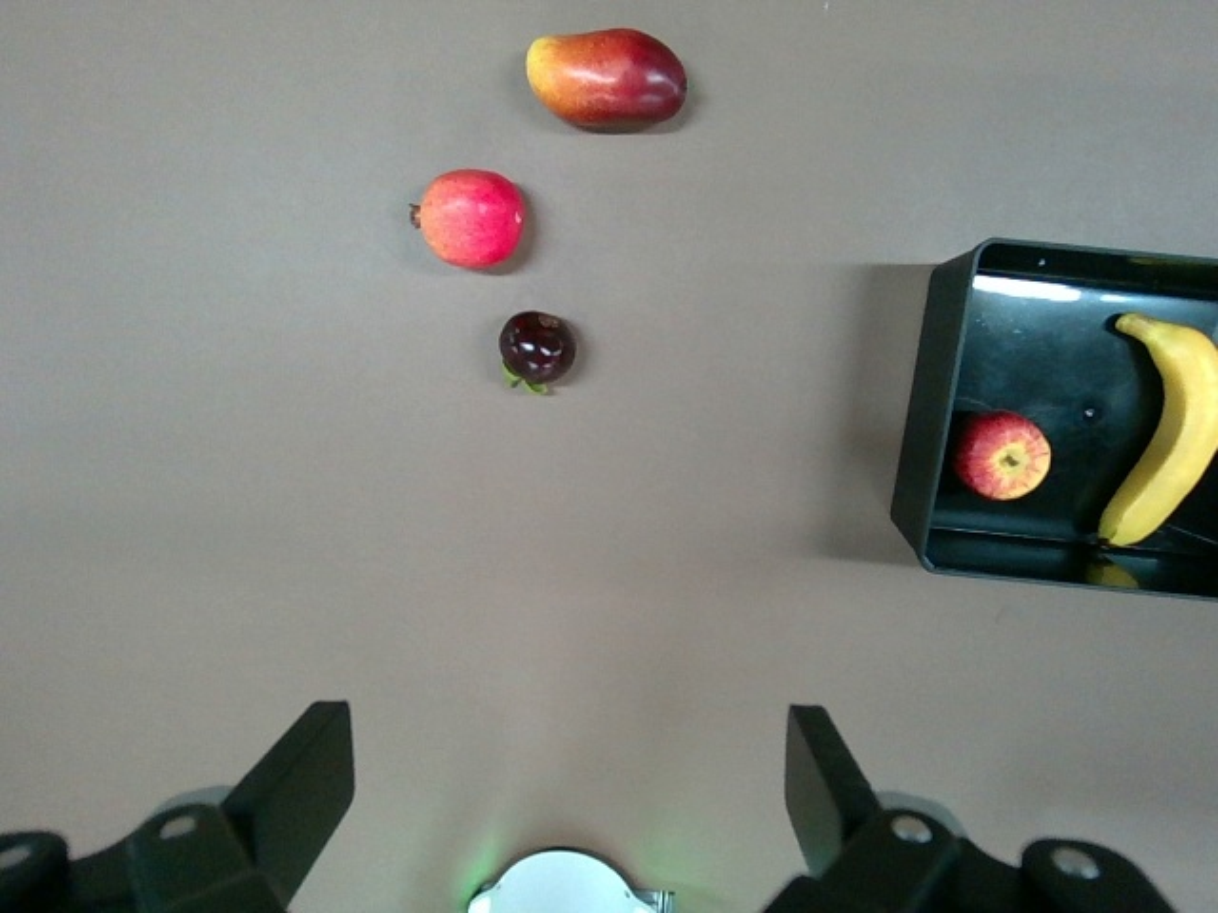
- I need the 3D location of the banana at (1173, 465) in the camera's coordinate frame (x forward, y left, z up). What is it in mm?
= (581, -444, 0)
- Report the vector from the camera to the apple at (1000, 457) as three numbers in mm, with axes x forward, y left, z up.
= (564, -296, 6)
